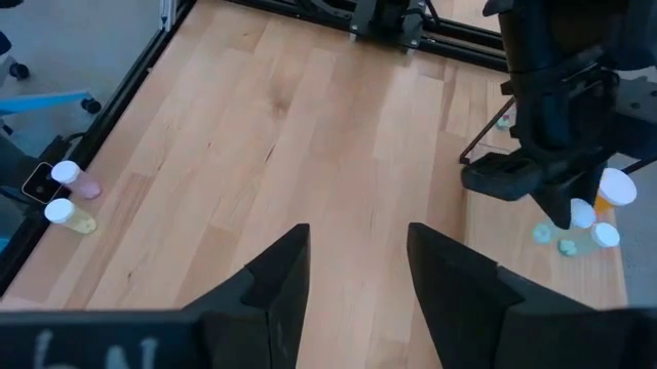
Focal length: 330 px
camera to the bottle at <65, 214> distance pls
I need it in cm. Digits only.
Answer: 36.3
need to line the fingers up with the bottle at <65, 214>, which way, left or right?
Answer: left
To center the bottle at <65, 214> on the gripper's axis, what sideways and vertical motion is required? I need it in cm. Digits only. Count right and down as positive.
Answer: (-30.2, 10.9)
